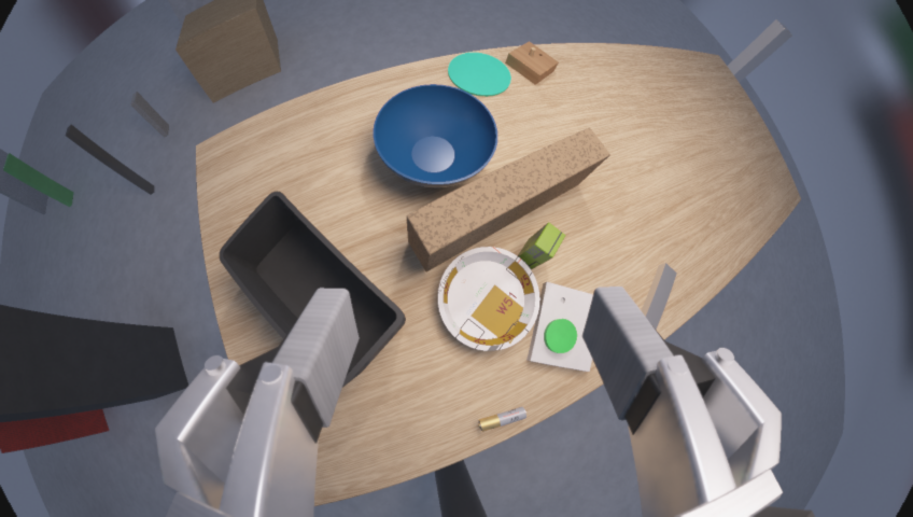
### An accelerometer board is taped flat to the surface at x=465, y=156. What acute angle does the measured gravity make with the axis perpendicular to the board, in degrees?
39 deg.

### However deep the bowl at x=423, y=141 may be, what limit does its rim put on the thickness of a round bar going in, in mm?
130 mm.

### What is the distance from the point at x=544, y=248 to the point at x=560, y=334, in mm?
99 mm.

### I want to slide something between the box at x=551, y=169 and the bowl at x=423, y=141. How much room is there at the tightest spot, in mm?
14 mm.

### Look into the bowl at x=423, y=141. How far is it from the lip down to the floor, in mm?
53 mm.

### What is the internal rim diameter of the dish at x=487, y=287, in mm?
98 mm.

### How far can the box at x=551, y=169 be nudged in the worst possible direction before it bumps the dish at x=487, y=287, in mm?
5 mm.

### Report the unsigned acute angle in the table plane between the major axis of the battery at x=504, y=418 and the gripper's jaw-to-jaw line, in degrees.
13 deg.

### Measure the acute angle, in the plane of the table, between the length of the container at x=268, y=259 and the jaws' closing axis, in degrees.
41 deg.

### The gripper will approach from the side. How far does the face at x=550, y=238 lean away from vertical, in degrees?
90 deg.

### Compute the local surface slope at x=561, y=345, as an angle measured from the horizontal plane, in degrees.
0 deg.

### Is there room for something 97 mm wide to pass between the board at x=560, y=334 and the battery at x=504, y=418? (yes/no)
No.

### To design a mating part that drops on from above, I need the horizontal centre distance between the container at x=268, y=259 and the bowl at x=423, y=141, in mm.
206 mm.

